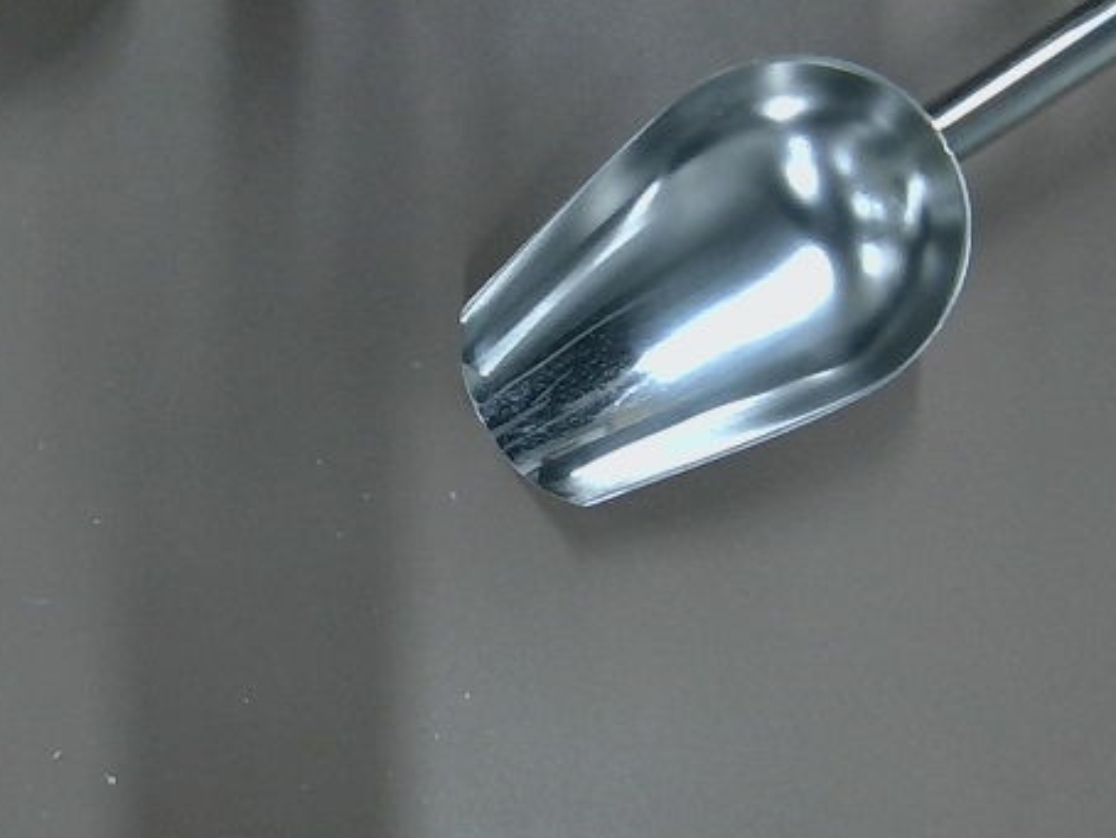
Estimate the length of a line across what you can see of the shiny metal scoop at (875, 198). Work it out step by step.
True size ≈ 8.1 cm
Edges: (813, 57), (935, 334)
Apparent size = √((935 − 813)² + (334 − 57)²) = 303 px
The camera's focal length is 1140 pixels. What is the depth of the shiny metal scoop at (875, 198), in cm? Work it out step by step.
Distance from the camera = focal length × true size / apparent size = 1140 × 8.1 / 303 = 30.5 cm
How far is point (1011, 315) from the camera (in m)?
0.339
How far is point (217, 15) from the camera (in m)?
0.358
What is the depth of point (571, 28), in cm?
34.9
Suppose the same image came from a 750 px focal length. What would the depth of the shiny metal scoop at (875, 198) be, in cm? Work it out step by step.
Distance from the camera = focal length × true size / apparent size = 750 × 8.1 / 303 = 20.0 cm
